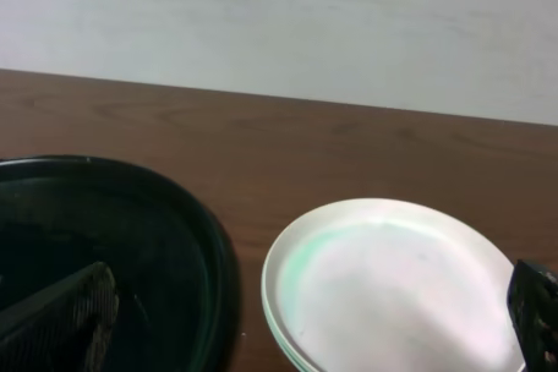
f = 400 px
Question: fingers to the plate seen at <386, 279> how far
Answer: approx. 234 millimeters

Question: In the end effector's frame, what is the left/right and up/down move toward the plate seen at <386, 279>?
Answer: right 62 millimeters, down 149 millimeters

